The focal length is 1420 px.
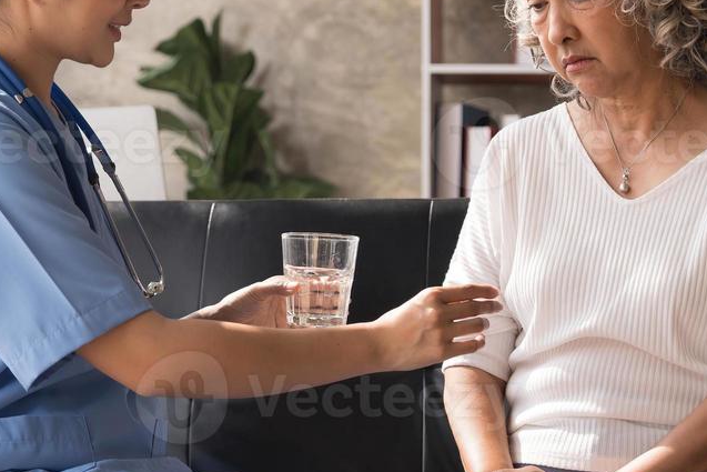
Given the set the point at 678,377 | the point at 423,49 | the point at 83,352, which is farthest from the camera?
the point at 423,49

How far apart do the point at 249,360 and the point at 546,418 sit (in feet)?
1.76

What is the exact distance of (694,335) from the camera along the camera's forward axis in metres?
1.85

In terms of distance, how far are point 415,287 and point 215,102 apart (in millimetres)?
1939

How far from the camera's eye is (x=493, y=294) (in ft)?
5.54

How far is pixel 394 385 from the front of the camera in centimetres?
219

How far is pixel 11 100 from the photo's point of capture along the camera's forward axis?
1.57 m

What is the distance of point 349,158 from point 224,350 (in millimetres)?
2728

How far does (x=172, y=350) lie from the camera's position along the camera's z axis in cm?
145

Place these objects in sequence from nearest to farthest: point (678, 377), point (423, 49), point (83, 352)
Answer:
1. point (83, 352)
2. point (678, 377)
3. point (423, 49)

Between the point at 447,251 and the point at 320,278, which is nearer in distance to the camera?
the point at 320,278

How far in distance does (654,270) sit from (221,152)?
2.30 metres

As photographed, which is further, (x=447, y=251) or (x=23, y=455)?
(x=447, y=251)

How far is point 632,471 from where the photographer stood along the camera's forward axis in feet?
5.73

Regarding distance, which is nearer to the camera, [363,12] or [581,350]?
[581,350]

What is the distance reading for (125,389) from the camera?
5.45ft

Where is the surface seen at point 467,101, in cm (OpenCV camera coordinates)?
(32, -38, 407)

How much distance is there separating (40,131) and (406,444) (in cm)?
85

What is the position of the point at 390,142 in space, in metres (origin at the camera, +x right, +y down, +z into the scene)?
(0.11, -0.27, 4.17)

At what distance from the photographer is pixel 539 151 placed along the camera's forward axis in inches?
79.8

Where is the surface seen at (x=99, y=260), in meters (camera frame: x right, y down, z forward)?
(-0.26, 0.03, 1.46)

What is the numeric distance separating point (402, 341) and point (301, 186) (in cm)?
247

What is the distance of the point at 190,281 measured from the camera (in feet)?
7.36
